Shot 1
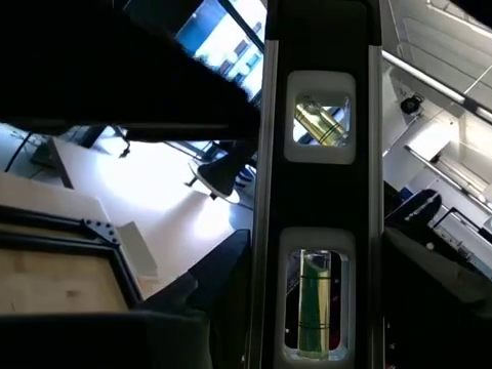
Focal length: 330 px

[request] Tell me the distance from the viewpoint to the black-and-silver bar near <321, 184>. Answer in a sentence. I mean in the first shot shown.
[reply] In camera coordinates, the black-and-silver bar near <321, 184> has a depth of 10 centimeters.
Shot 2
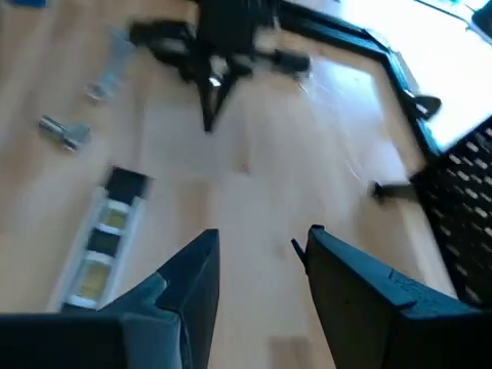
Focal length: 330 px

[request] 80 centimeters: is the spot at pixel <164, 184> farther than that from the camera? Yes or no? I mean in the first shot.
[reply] Yes.
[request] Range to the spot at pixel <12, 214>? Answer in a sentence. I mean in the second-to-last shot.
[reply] The depth of the spot at pixel <12, 214> is 56 centimeters.
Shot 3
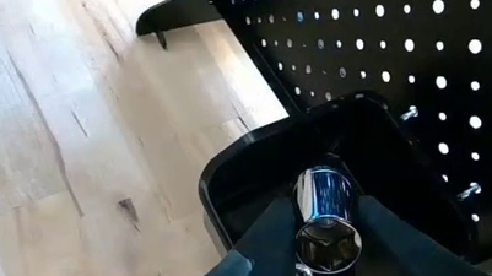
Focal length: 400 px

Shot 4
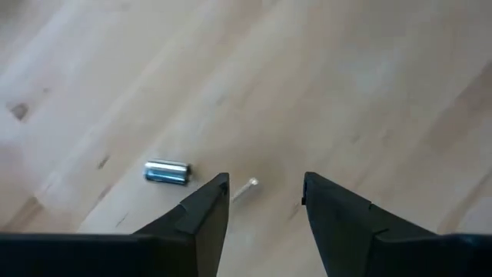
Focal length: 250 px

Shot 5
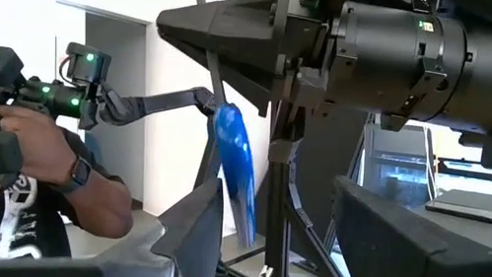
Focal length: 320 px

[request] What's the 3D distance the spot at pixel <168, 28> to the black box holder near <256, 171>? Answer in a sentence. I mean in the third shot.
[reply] The direct distance between the spot at pixel <168, 28> and the black box holder near <256, 171> works out to 20 centimeters.
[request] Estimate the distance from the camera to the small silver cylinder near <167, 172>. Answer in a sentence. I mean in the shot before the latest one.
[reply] Judging by eye, the small silver cylinder near <167, 172> is 17 centimeters from the camera.
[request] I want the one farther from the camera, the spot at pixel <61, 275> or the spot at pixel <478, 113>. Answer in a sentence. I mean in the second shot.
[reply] Between the spot at pixel <478, 113> and the spot at pixel <61, 275>, the one that lies farther from the camera is the spot at pixel <478, 113>.
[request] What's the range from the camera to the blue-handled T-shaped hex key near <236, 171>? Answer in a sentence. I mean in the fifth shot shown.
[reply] From where the picture was taken, the blue-handled T-shaped hex key near <236, 171> is about 10 centimeters away.
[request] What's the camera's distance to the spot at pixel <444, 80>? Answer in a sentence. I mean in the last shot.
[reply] Looking through the camera, the spot at pixel <444, 80> is about 16 centimeters away.
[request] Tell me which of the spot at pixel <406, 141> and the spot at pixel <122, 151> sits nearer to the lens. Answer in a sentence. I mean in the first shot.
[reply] Comparing how far the spot at pixel <406, 141> and the spot at pixel <122, 151> are from the camera, the nearer is the spot at pixel <122, 151>.
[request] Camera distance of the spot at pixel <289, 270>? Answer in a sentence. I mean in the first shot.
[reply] The spot at pixel <289, 270> appears at a camera distance of 10 centimeters.
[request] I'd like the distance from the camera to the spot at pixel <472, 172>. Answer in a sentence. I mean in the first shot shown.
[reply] Along the camera's viewing axis, the spot at pixel <472, 172> is 413 centimeters out.
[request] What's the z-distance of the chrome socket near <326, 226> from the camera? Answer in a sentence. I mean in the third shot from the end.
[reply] From the lens, the chrome socket near <326, 226> is about 9 centimeters away.
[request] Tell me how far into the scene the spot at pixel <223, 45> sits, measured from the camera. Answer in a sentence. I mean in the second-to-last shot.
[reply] The camera is separated from the spot at pixel <223, 45> by 18 centimeters.
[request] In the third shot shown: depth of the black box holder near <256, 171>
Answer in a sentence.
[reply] In camera coordinates, the black box holder near <256, 171> has a depth of 19 centimeters.
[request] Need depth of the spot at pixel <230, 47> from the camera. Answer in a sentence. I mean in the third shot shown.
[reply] Looking through the camera, the spot at pixel <230, 47> is about 36 centimeters away.
